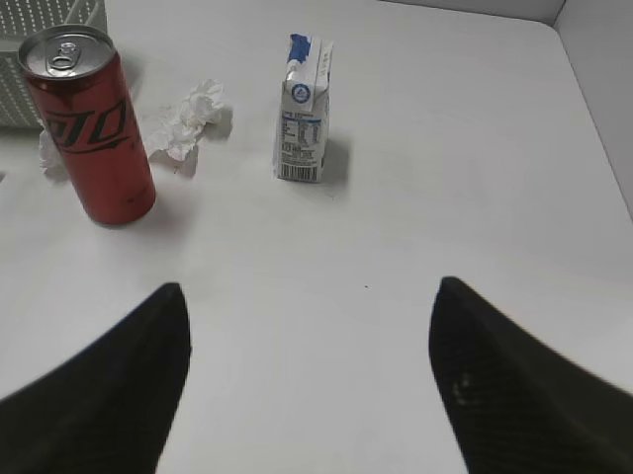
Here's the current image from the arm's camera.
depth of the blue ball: can't see any blue ball
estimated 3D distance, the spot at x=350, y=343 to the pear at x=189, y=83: not in view
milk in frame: yes
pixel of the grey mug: not visible
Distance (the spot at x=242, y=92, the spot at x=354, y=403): 322 millimeters
